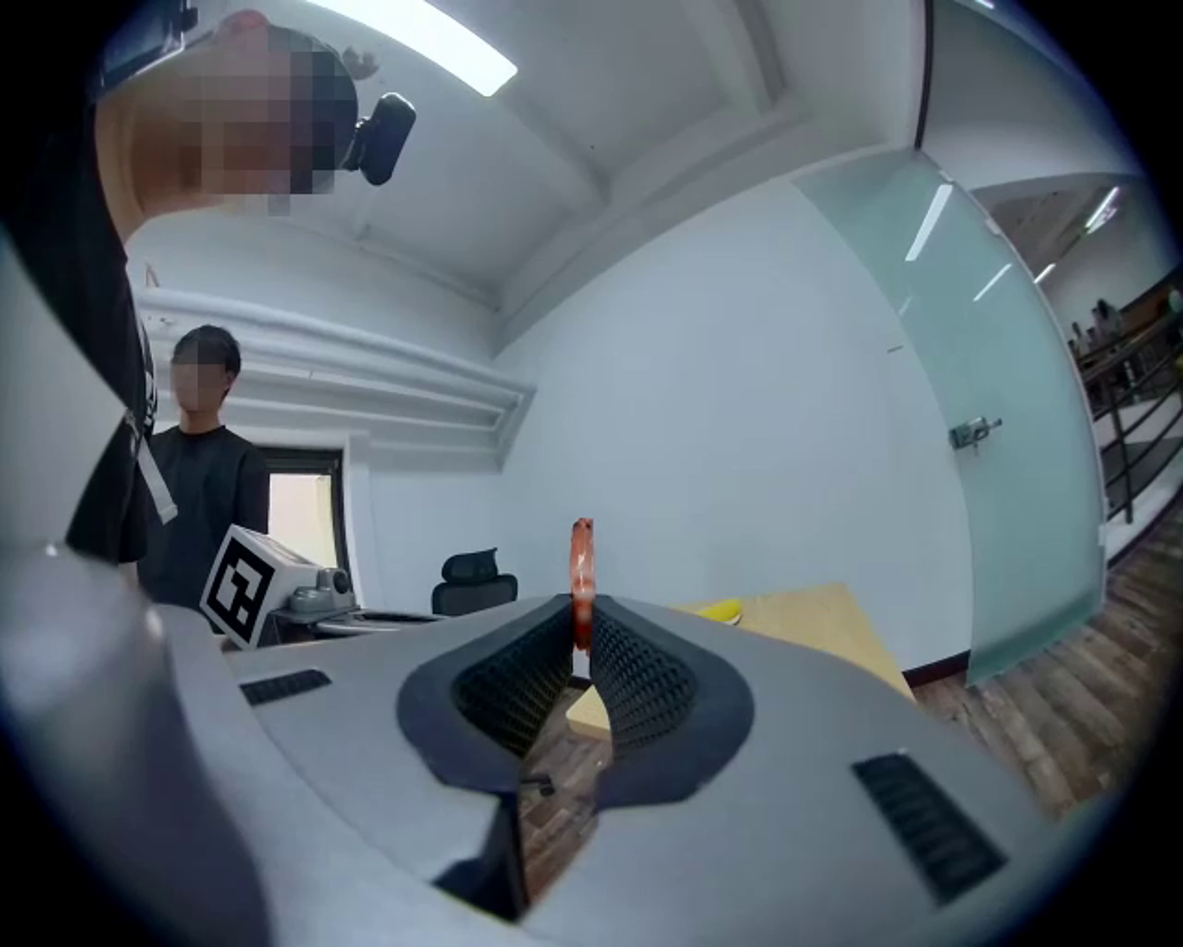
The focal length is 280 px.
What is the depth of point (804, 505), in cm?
93.7
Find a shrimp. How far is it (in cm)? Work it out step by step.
Location: (581, 566)
Edge pixels: (582, 518), (582, 650)
Size in pixels = 650 - 518 = 132 px
True size ~ 5.5 cm
Depth = focal length * true size / size in pixels = 280 * 5.5 / 132 = 11.7 cm
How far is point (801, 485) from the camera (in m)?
0.949
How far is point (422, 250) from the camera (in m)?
1.698
